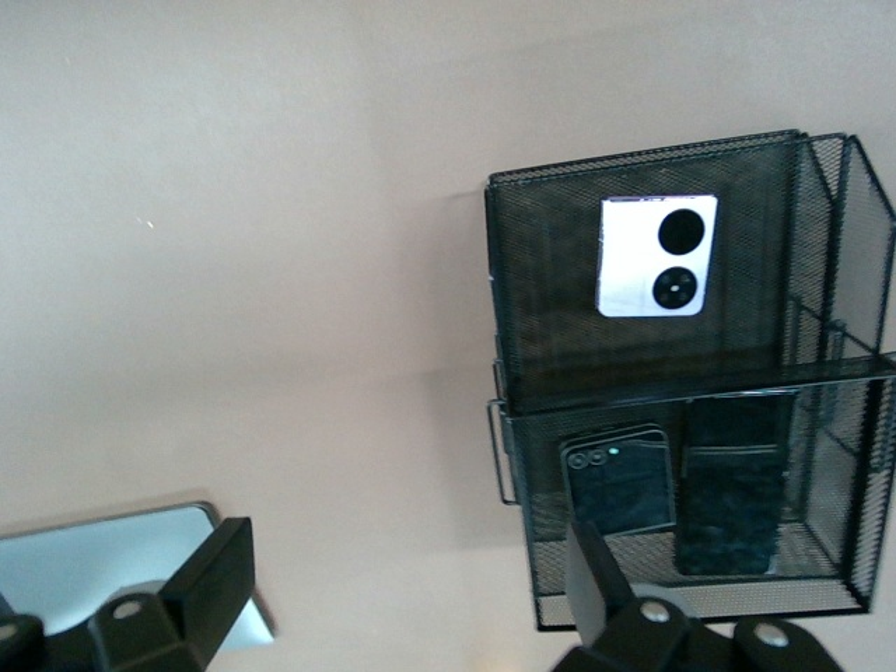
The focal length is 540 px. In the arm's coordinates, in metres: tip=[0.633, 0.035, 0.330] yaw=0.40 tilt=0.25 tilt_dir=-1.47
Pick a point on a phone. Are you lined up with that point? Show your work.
Phone: at (735, 451)
Spot straight below the gripper: (463, 274)
Offset right in the picture ≈ 0.191 m
Offset up in the picture ≈ -0.087 m
Picture right, in the arm's axes = (cos(yaw), sin(yaw)) = (cos(0.40), sin(0.40)) = (0.921, 0.389)
Picture up, in the arm's axes = (-sin(yaw), cos(yaw)) = (-0.389, 0.921)
Move = offset right × picture right + offset up × picture up = 0.191 × (0.921, 0.389) + (-0.087) × (-0.389, 0.921) = (0.210, -0.006) m
Target = tip + move = (0.633, 0.035) + (0.210, -0.006) = (0.843, 0.029) m
Length of the move = √(0.210² + (-0.006)²) = 0.210 m
Lined up (within 0.02 m)? 0.210 ≥ 0.02, so no
